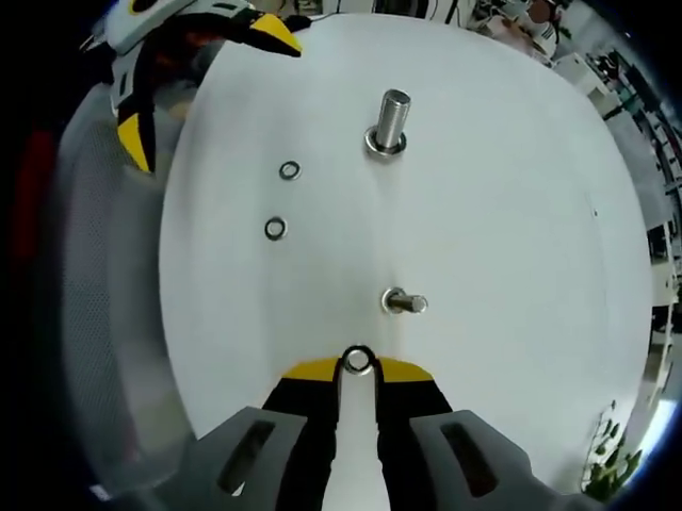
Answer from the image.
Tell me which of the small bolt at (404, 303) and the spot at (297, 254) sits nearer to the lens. That would be the small bolt at (404, 303).
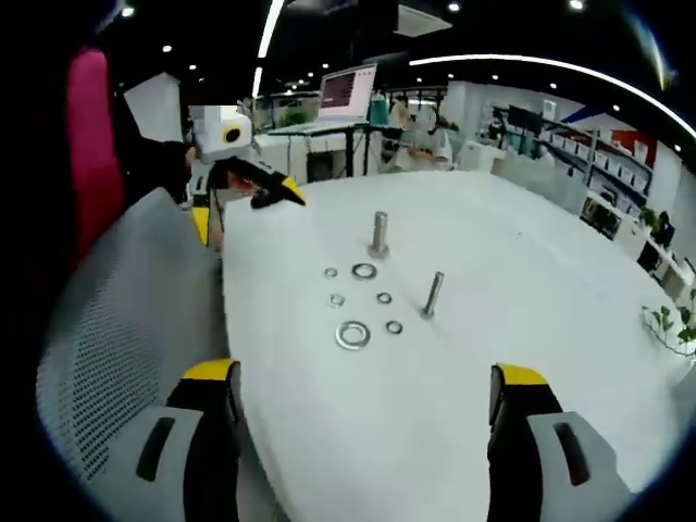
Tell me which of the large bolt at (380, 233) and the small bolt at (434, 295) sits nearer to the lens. That would be the small bolt.
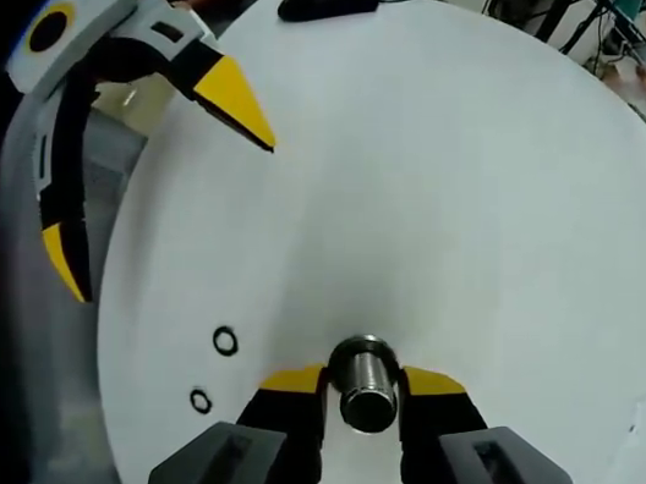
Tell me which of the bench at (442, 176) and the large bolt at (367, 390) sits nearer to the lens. That would be the large bolt.
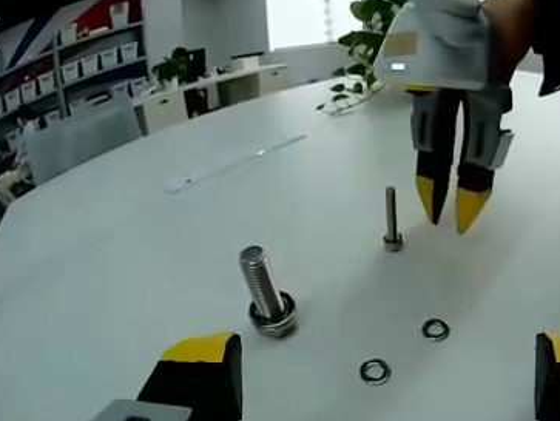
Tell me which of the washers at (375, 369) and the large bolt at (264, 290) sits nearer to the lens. That would be the washers.
